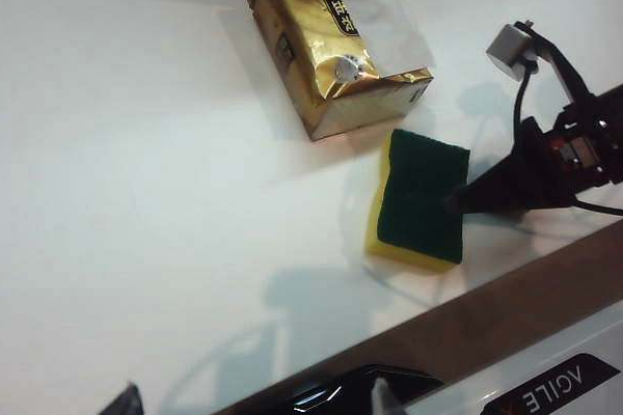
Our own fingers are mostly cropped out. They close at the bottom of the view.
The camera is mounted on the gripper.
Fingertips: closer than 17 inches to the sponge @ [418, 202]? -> Yes.
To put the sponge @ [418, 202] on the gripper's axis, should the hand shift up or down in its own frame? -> Down.
